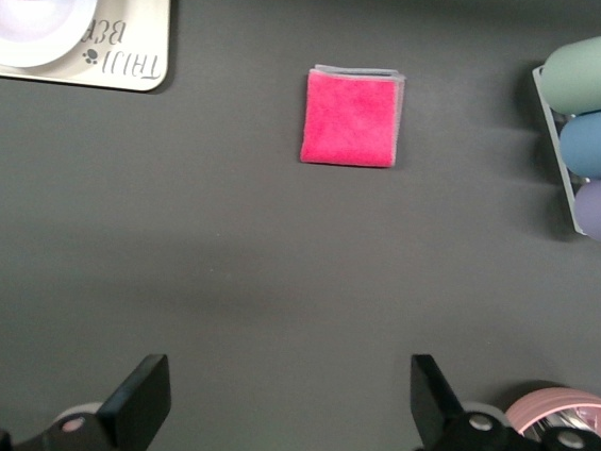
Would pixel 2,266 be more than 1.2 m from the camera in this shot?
No
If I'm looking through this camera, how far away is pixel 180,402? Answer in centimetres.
63.4 cm
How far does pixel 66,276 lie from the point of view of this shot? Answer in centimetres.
61.0 cm
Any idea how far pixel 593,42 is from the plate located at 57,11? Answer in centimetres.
63.6 cm
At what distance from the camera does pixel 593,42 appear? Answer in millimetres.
402 mm
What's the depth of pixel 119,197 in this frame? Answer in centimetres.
58.3 cm
